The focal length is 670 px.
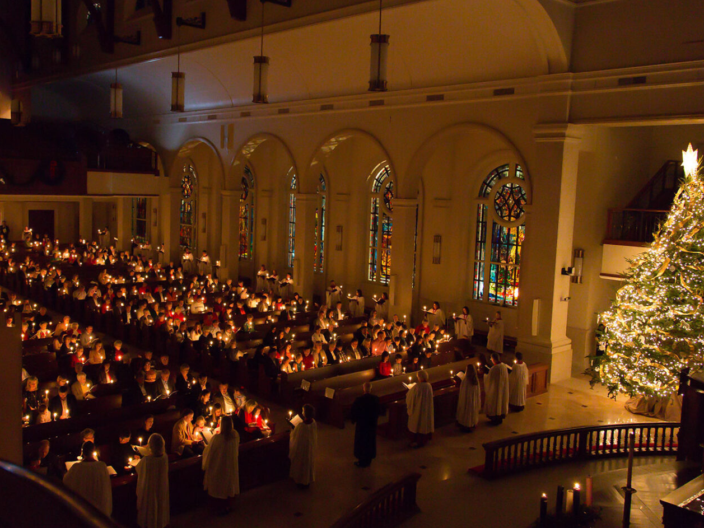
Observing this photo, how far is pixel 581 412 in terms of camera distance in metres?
12.8

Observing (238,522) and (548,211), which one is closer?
(238,522)

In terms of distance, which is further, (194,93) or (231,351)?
(194,93)

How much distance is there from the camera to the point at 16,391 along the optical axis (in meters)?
4.44

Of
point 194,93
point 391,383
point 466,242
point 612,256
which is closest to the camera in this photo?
point 391,383

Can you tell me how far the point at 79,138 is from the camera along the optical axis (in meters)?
28.5

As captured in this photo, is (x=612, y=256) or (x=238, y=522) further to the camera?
(x=612, y=256)

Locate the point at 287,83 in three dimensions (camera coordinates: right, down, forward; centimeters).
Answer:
(-196, -548, 2032)

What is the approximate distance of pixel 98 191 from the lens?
2283cm

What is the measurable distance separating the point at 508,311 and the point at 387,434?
26.7 ft

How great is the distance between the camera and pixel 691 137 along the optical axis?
1536 cm

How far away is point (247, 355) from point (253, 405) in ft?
12.7

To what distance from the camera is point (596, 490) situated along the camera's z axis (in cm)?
888

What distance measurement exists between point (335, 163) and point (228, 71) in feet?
14.9

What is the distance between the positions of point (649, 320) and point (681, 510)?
603 cm

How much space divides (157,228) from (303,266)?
10.0 meters

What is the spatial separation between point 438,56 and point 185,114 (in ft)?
41.6

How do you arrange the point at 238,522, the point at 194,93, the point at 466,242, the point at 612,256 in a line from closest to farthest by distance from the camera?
the point at 238,522 < the point at 612,256 < the point at 466,242 < the point at 194,93

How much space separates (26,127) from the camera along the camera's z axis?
27.0 m

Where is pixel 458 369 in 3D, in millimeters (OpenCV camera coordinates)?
(2246, 2218, 14229)

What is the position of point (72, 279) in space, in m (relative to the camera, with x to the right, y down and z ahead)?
(-8.42, 0.47, 19.98)

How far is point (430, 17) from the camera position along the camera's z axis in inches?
589

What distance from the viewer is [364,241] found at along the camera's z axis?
22.2 m
